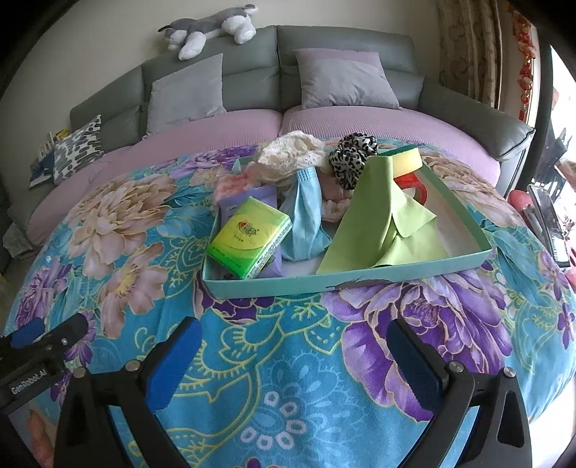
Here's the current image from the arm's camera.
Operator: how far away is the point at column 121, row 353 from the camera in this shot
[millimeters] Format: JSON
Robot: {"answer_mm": 150}
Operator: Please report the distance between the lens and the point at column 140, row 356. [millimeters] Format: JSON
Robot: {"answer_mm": 152}
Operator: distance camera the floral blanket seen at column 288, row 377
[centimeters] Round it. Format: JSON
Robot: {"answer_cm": 14}
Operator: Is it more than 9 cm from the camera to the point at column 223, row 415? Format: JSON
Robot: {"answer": true}
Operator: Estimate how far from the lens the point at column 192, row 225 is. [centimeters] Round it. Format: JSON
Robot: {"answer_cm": 27}
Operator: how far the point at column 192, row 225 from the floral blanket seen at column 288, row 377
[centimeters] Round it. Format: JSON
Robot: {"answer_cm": 22}
